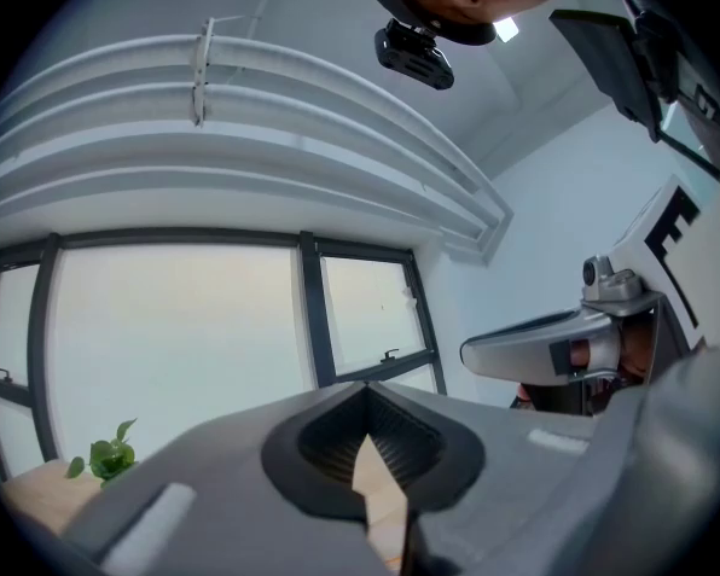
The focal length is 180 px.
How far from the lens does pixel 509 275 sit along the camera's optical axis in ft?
5.062

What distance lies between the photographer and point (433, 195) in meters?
1.272

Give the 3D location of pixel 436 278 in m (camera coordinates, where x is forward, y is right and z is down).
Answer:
(1.293, 0.571, -0.073)

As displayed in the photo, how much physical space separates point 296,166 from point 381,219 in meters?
0.550

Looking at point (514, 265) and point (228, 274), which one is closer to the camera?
point (228, 274)

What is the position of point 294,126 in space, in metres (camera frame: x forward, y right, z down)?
(0.585, -0.274, -0.671)

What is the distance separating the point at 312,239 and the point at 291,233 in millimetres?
128

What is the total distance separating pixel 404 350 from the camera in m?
1.187

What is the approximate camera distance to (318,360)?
0.821m

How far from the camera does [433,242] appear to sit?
1.319 meters

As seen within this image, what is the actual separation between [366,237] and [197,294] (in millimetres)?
1034

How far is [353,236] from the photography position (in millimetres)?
1168

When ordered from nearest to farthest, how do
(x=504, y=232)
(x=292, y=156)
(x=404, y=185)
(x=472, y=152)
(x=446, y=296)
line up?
(x=292, y=156) < (x=404, y=185) < (x=446, y=296) < (x=504, y=232) < (x=472, y=152)

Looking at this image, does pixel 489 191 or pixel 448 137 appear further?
pixel 448 137

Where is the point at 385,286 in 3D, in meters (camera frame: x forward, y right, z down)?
(1.283, 0.185, -0.009)

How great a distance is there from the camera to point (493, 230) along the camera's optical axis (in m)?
1.674

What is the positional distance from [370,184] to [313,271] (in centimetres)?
62.9

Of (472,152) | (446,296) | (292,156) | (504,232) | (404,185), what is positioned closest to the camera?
(292,156)

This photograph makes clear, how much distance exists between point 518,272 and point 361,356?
1713 mm

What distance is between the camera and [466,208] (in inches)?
52.94

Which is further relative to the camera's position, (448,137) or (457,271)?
(448,137)

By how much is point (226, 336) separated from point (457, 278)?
1.474 metres

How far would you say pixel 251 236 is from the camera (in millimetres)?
888
